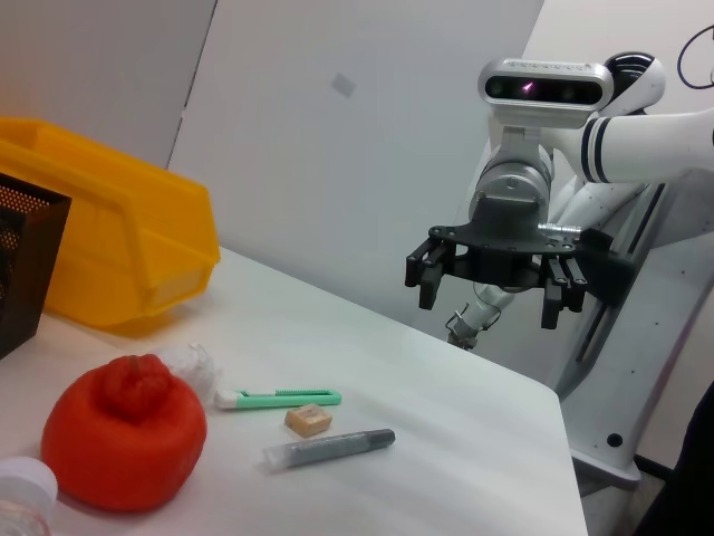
The art knife @ (279, 399) lies at roughly 53.1 centimetres from the camera.
Between pixel (472, 42) and pixel (642, 369), the one that lies farther from the camera is pixel (642, 369).
From the art knife @ (279, 399) to pixel (396, 440) it is 10.4 centimetres.
By my estimate, pixel (23, 202) is 48.5 centimetres from the camera.
